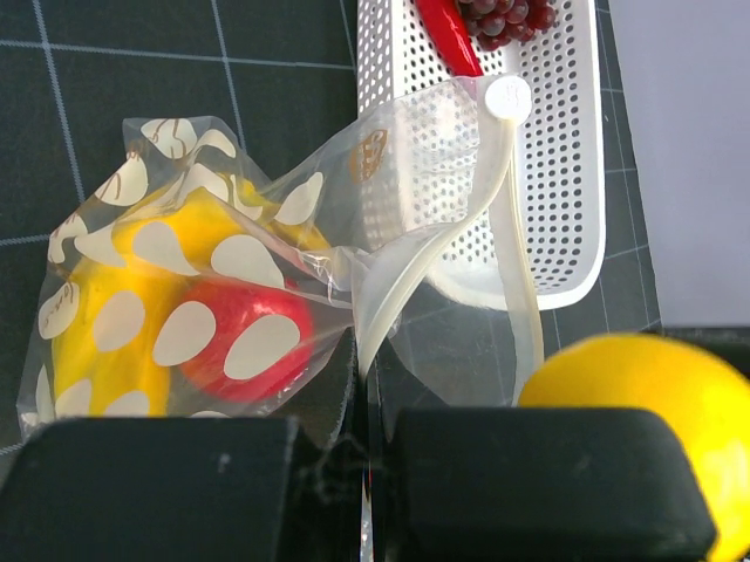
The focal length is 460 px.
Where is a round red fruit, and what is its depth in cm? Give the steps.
Position in the image: (249, 371)
Opposite edges: (244, 400), (250, 284)
Span in pixels = sqrt((250 - 244)^2 + (400 - 284)^2) = 116 px
True span ≈ 6.4 cm
Distance = focal length * true span / span in pixels = 460 * 6.4 / 116 = 25.4 cm
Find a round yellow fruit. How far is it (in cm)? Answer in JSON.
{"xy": [668, 377], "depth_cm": 13.4}
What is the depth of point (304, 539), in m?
0.042
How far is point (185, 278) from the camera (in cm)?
25.2
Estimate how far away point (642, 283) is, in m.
0.630
